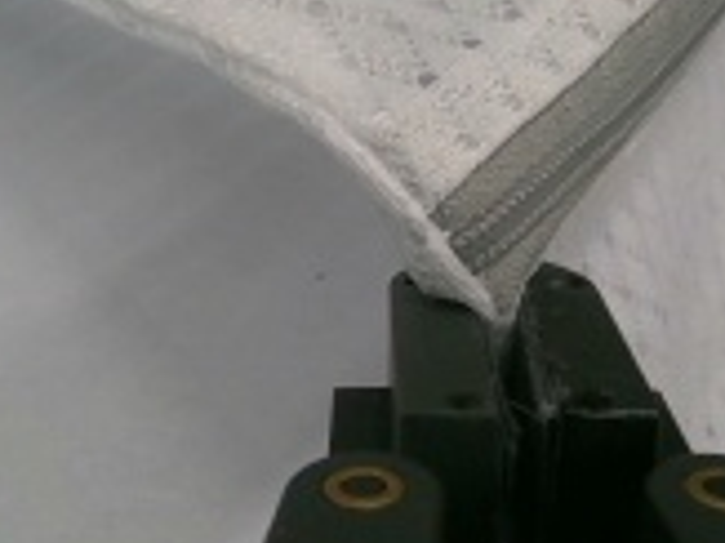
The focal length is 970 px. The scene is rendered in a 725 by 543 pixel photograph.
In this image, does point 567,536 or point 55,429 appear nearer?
point 567,536

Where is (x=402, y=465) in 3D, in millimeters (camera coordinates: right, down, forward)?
(3, 15, 74)

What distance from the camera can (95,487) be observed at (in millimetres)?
116

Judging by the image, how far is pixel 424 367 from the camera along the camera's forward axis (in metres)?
0.09

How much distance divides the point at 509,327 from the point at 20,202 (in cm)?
6.9

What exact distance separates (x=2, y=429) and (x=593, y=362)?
7.2 centimetres

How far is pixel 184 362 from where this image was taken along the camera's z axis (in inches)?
4.93

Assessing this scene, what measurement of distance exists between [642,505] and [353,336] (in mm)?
67

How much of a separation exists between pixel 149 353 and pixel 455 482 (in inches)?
2.31

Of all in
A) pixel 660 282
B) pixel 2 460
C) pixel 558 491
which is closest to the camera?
pixel 558 491

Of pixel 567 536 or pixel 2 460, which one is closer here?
pixel 567 536

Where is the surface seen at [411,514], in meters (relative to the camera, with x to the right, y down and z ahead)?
(0.004, 0.017, 0.068)

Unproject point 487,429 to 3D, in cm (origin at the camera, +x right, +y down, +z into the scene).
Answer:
(1.0, 1.3, 7.7)

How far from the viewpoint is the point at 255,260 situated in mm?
134

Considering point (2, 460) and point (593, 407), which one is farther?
point (2, 460)

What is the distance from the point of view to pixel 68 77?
13.7 centimetres

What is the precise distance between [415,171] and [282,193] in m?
0.04

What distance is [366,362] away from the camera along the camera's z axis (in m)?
0.13

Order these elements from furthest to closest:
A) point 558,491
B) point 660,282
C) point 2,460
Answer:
1. point 660,282
2. point 2,460
3. point 558,491

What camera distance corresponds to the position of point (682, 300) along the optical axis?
0.459 ft

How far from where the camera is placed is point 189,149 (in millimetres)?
138

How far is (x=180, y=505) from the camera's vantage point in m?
0.12
